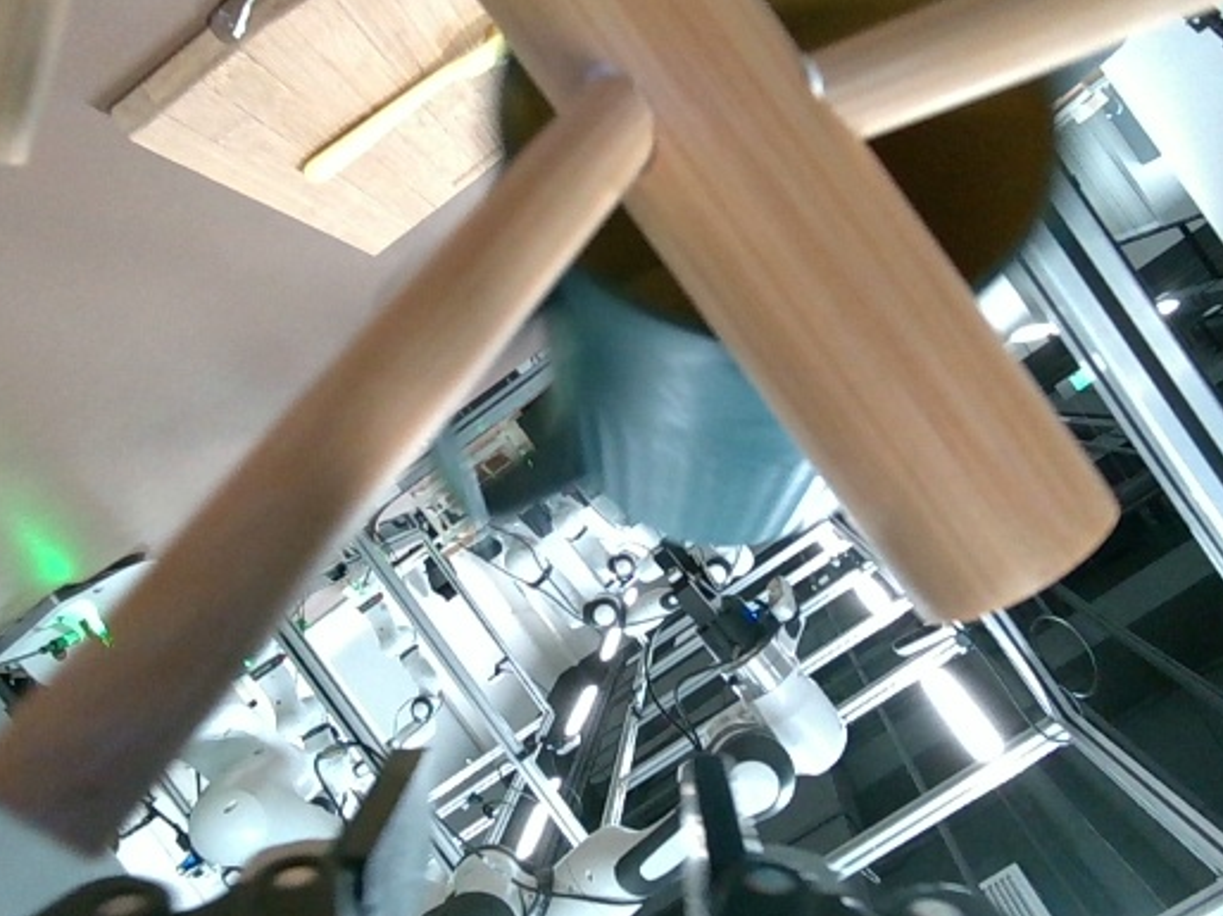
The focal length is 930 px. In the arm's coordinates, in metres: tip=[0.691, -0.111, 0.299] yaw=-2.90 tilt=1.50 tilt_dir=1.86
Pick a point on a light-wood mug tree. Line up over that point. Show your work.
Light-wood mug tree: at (691, 120)
Where the gripper would land: above the image
Error right in the image ≈ 0.074 m
Error up in the image ≈ 0.072 m, ignoring height (the point only appears below the landing spot because of the viewpoint)
Image right, in the arm's axes = (cos(yaw), sin(yaw)) = (cos(-2.90), sin(-2.90)) = (-0.971, -0.239)
Image up, in the arm's axes = (-sin(yaw), cos(yaw)) = (0.239, -0.971)
Move = error right × image right + error up × image up = 0.074 × (-0.971, -0.239) + 0.072 × (0.239, -0.971) = (-0.055, -0.088) m
Goal = tip + move = (0.691, -0.111) + (-0.055, -0.088) = (0.636, -0.199) m
Length of the move = √((-0.055)² + (-0.088)²) = 0.104 m
Lined up before the move (within 0.02 m)? 0.104 ≥ 0.02, so no
